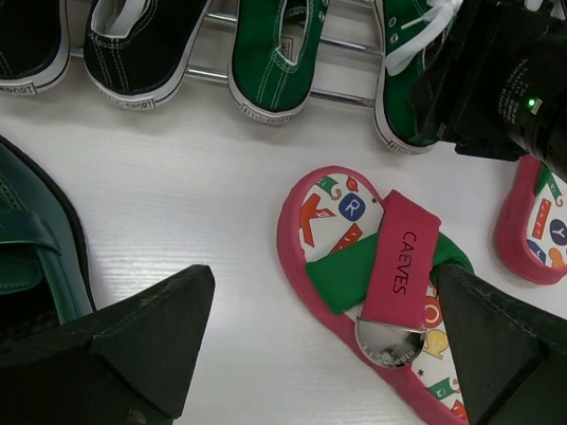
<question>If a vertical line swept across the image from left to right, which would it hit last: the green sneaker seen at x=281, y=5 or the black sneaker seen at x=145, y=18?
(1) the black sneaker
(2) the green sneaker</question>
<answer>(2) the green sneaker</answer>
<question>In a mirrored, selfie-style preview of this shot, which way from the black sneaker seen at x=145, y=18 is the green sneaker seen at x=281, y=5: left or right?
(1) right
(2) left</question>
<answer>(2) left</answer>
